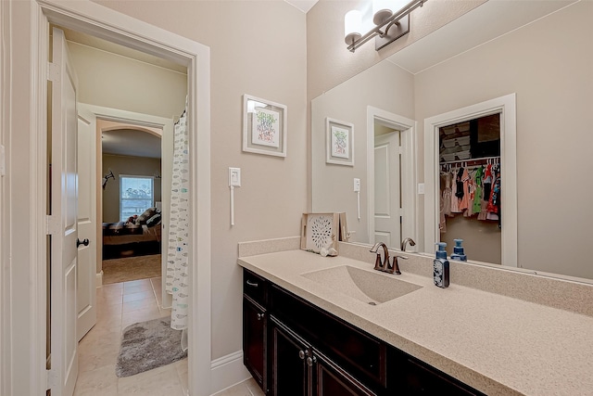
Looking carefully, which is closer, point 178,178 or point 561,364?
point 561,364

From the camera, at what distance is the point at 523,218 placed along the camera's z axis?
0.99 metres

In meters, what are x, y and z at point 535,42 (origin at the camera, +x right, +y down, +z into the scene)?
(0.89, -0.58, 0.94)

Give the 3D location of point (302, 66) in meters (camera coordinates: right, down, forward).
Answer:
(0.05, -1.06, 2.03)

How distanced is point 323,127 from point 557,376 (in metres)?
1.69

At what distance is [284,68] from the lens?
1.93m

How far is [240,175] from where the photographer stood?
5.53 ft

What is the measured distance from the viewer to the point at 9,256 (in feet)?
3.53

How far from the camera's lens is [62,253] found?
1.35 meters

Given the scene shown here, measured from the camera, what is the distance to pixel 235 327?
5.49 feet

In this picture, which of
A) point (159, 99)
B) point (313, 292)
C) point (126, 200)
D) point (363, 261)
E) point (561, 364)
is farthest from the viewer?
point (126, 200)

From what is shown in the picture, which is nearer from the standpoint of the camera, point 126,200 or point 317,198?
point 317,198

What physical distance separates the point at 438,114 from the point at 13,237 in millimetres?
2030

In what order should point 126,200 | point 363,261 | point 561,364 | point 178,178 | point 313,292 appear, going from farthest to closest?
point 126,200 → point 178,178 → point 363,261 → point 313,292 → point 561,364

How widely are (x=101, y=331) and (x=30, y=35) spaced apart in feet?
7.86

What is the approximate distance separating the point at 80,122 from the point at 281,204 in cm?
216

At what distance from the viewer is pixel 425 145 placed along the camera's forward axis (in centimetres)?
130

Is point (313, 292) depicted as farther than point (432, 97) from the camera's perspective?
No

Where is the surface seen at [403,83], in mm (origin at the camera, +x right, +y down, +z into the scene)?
(595, -639, 1397)

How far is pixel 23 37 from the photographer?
3.64 feet

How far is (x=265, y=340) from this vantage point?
1402mm

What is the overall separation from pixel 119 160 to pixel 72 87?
8.26m

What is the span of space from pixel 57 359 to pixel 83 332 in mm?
1155
